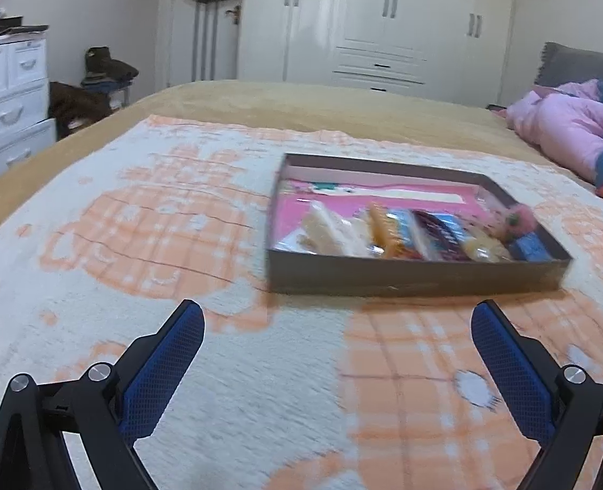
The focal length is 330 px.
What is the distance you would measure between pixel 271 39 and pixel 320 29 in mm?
407

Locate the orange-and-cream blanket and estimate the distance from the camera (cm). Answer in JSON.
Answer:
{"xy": [87, 319], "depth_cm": 20.0}

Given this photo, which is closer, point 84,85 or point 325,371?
point 325,371

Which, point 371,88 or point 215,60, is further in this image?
point 215,60

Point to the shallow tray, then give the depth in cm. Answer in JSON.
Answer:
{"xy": [417, 283], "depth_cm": 25.2}

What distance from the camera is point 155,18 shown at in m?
2.460

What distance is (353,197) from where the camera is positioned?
1.339ft

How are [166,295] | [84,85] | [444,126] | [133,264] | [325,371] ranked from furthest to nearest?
[84,85] > [444,126] > [133,264] > [166,295] > [325,371]

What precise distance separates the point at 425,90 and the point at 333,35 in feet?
3.012

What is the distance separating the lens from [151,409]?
0.235 ft

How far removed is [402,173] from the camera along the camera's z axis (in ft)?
1.427

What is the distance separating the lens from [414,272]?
24.6 cm

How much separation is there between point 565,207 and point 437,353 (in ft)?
1.465

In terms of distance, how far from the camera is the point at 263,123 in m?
0.700

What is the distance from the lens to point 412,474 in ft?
0.428

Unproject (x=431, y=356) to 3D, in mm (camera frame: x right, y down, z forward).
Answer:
(87, 78, 203)

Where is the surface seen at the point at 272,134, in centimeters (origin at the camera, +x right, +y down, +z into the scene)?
(-5.8, -21.3, 61.5)

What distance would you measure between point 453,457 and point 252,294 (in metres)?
0.182

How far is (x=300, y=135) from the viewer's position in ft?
2.044
